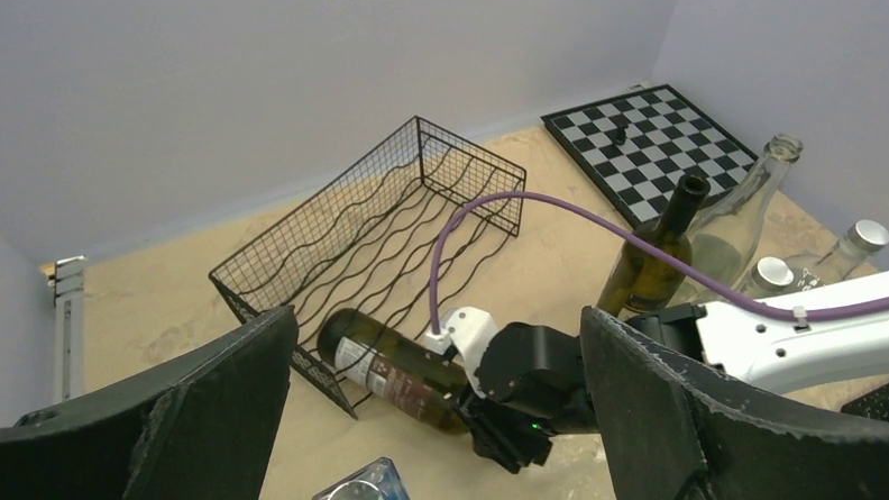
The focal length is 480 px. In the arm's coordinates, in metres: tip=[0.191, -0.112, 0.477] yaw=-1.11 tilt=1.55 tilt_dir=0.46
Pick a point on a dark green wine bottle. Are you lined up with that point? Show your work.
Dark green wine bottle: pixel (409, 375)
Going straight down, the gripper lands: below the picture
Error right in the picture ≈ -0.043 m
Error up in the picture ≈ 0.144 m
Picture right, in the arm's axes = (cos(yaw), sin(yaw)) = (cos(-1.11), sin(-1.11)) = (0.445, -0.896)
Picture up, in the arm's axes = (-sin(yaw), cos(yaw)) = (0.896, 0.445)
Move = error right × picture right + error up × picture up = -0.043 × (0.445, -0.896) + 0.144 × (0.896, 0.445) = (0.110, 0.103) m
Goal = tip + move = (0.191, -0.112) + (0.110, 0.103) = (0.301, -0.009) m
Length of the move = √(0.110² + 0.103²) = 0.151 m
Lined up (within 0.02 m)? 0.151 ≥ 0.02, so no
